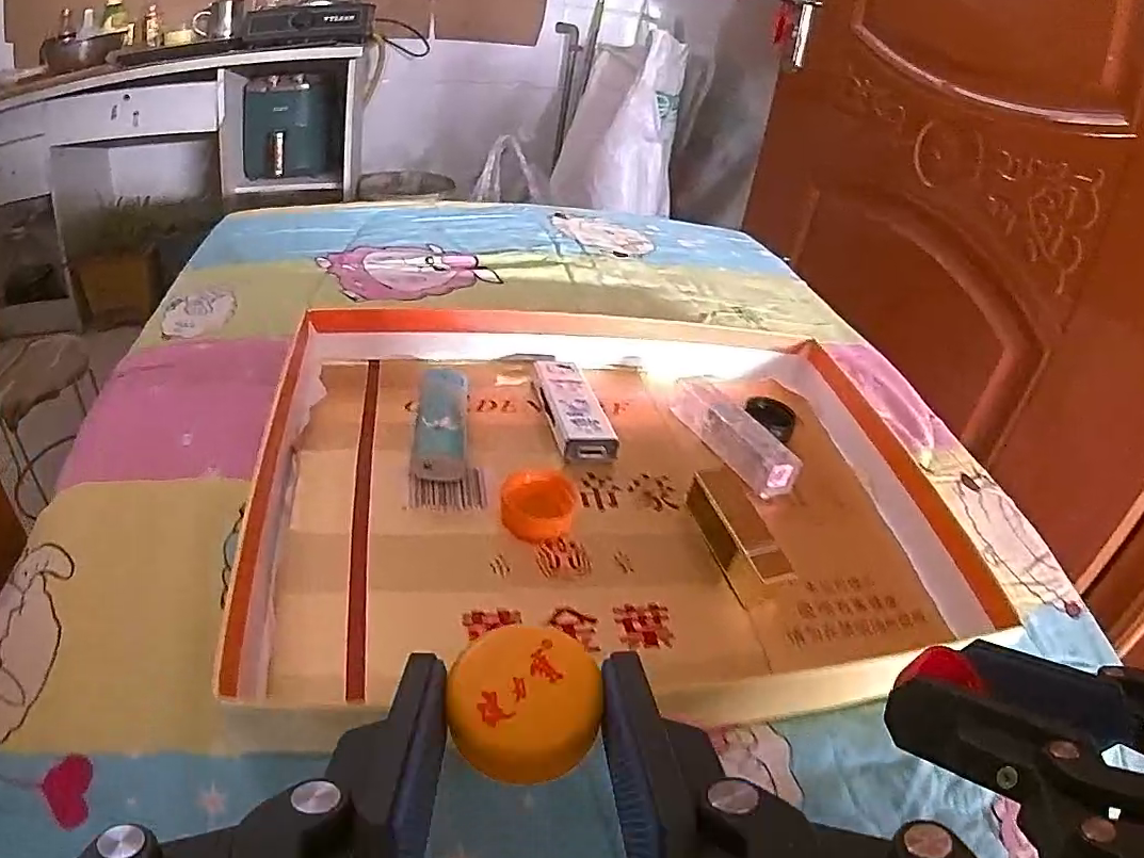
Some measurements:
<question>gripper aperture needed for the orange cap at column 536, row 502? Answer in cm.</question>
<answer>3.2 cm</answer>
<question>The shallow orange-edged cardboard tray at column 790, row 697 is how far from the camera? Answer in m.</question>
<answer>0.198 m</answer>
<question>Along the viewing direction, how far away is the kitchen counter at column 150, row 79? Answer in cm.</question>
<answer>113.1 cm</answer>
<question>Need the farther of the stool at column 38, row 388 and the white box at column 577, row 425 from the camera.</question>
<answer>The stool</answer>
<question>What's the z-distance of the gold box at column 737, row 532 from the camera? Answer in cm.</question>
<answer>25.0 cm</answer>
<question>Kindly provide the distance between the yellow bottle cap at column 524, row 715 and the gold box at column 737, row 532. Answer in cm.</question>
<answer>16.4 cm</answer>
